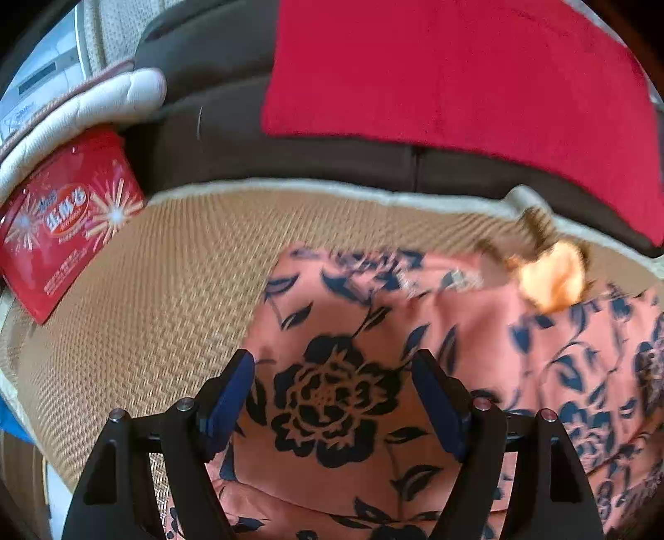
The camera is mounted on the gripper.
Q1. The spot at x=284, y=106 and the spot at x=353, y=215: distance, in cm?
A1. My estimate is 20.5 cm.

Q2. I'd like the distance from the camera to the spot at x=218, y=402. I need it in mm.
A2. Looks like 74 mm.

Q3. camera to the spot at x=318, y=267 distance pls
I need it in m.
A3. The camera is 0.177 m from the spot at x=318, y=267.

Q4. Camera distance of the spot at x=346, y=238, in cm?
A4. 22.5 cm, roughly.

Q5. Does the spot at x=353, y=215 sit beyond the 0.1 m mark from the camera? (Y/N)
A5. Y.

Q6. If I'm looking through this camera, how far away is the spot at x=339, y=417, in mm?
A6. About 118 mm from the camera.

